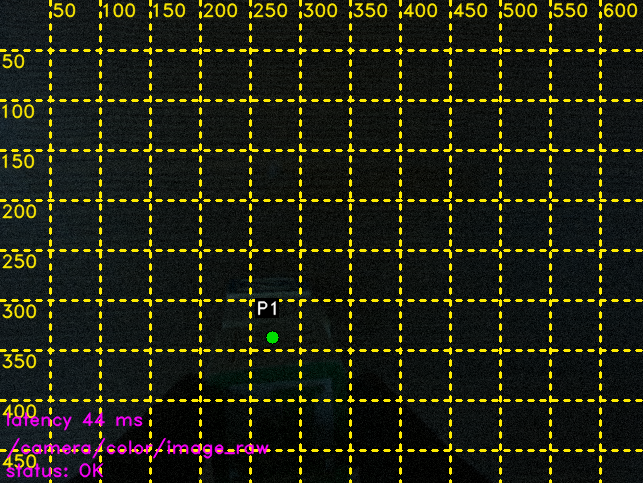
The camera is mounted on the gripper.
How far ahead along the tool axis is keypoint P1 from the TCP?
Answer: 1.8 centimeters.
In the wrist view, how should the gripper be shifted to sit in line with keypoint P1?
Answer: Left by 0.2 centimeters, up by 0.2 centimeters.
